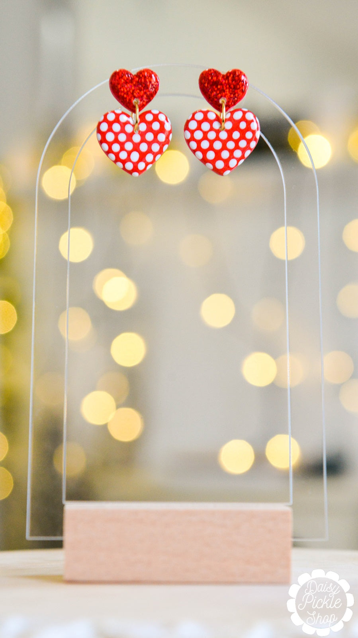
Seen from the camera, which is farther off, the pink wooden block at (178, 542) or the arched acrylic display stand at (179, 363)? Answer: the arched acrylic display stand
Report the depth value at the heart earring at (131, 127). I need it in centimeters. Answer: 30.5 centimeters
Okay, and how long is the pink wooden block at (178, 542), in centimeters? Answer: 7.2 centimeters
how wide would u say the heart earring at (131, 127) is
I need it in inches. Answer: 1.0 inches
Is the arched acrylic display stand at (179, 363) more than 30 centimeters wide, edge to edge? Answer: no
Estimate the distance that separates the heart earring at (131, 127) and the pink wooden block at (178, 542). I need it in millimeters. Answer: 145 millimeters
